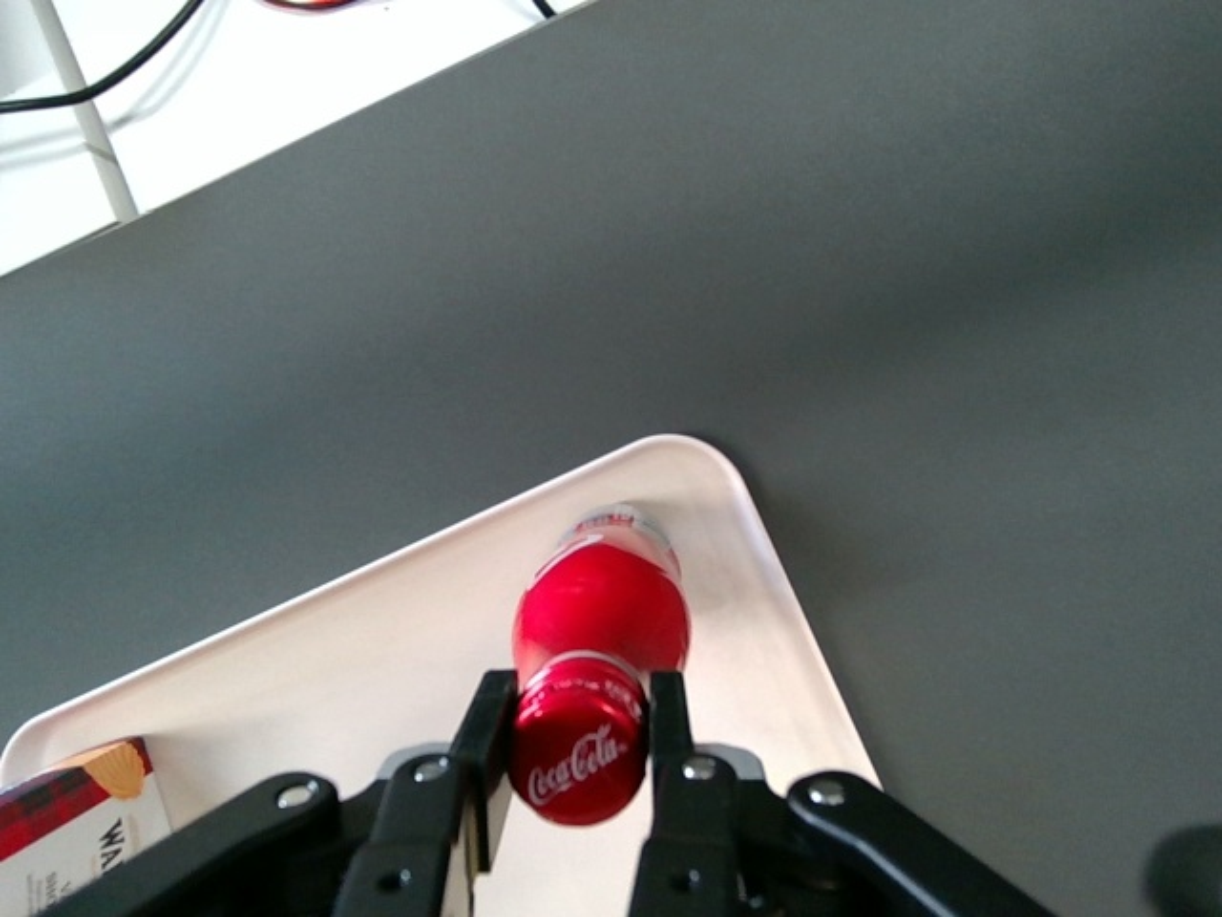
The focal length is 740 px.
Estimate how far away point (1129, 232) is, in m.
0.307
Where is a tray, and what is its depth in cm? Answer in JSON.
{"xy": [363, 669], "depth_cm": 32.7}
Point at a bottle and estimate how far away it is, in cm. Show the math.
Position in the image: (600, 621)
Opposite edges: (516, 663), (680, 666)
Size in the image = √((680 − 516)² + (666 − 663)²) = 164 px
True size ≈ 4.0 cm
Depth = focal length × true size ÷ size in the image = 740 × 4.0 ÷ 164 = 18.0 cm
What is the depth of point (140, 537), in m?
0.341
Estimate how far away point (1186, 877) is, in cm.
30.1
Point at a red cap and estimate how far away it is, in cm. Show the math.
Position in the image: (579, 725)
Opposite edges: (571, 824), (589, 653)
Size in the image = √((589 − 571)² + (824 − 653)²) = 172 px
True size ≈ 3.0 cm
Depth = focal length × true size ÷ size in the image = 740 × 3.0 ÷ 172 = 12.9 cm
